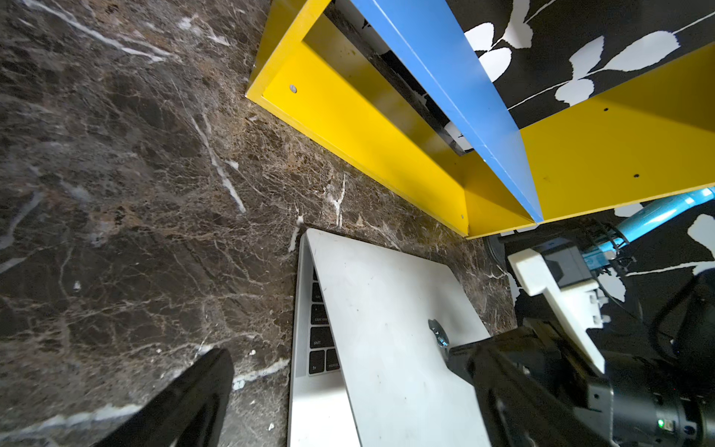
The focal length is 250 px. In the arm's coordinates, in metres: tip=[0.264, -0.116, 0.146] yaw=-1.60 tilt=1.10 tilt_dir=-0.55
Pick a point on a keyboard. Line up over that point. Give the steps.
Keyboard: at (321, 354)
Going straight down, the gripper lands at: (223, 348)
Error right in the picture ≈ 0.085 m
Error up in the picture ≈ -0.008 m
Picture right, in the arm's axes = (cos(yaw), sin(yaw)) = (cos(-1.60), sin(-1.60)) = (-0.029, -1.000)
Picture up, in the arm's axes = (-sin(yaw), cos(yaw)) = (1.000, -0.029)
Move = error right × picture right + error up × picture up = 0.085 × (-0.029, -1.000) + (-0.008) × (1.000, -0.029) = (-0.010, -0.085) m
New position = tip + move = (0.264, -0.116) + (-0.010, -0.085) = (0.254, -0.201) m
Length of the move = √((-0.010)² + (-0.085)²) = 0.086 m
Lined up before the move (within 0.02 m)? 0.086 ≥ 0.02, so no
